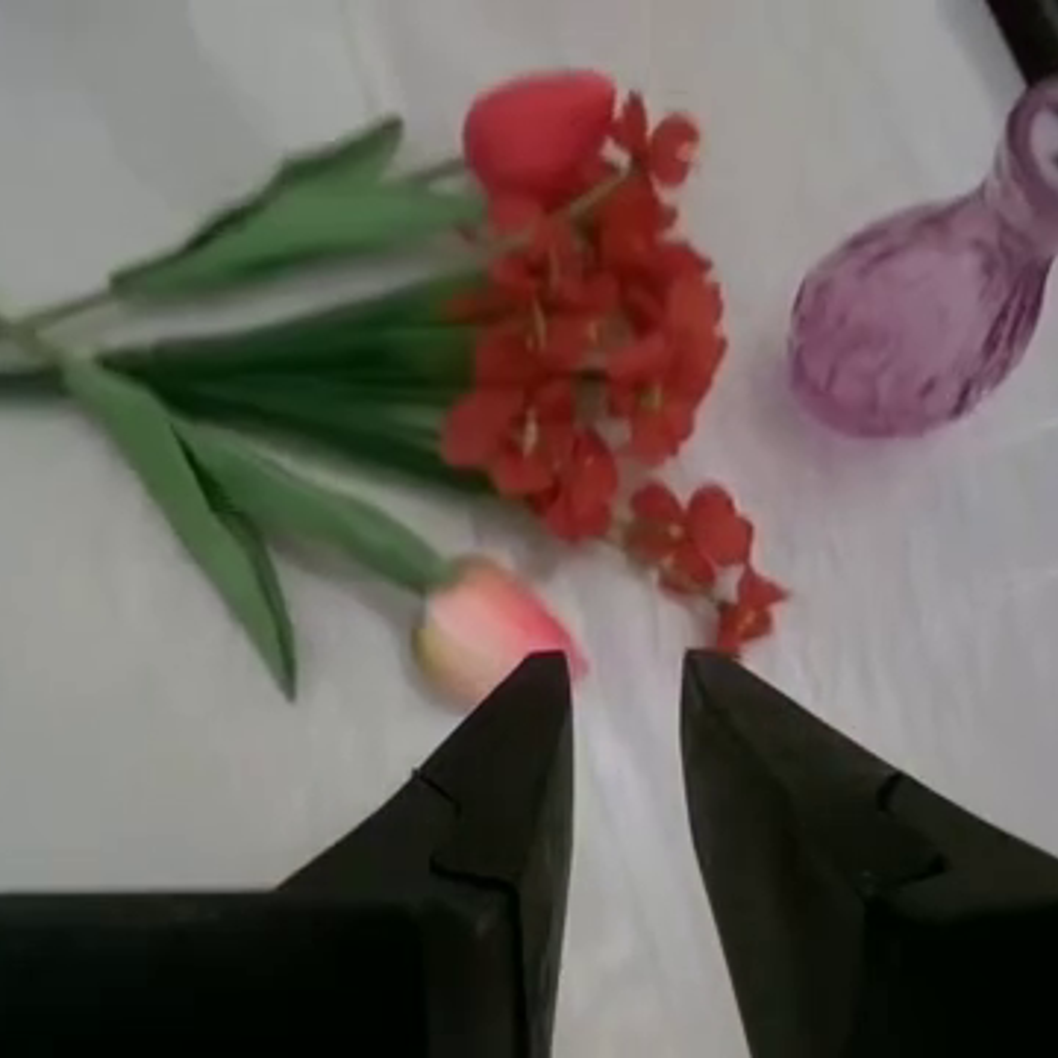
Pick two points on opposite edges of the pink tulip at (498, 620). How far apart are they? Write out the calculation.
Real span ≈ 3.4 cm
Endpoints: (416, 647), (548, 604)
Span in pixels = √((548 − 416)² + (647 − 604)²) = 139 px
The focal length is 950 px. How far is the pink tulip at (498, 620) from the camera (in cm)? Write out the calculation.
Distance = focal length × real span ÷ span in pixels = 950 × 3.4 ÷ 139 = 23.2 cm
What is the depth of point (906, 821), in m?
0.07
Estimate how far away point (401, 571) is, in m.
0.23
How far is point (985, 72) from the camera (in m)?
0.35
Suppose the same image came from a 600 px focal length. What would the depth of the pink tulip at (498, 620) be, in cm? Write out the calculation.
Distance = focal length × real span ÷ span in pixels = 600 × 3.4 ÷ 139 = 14.7 cm
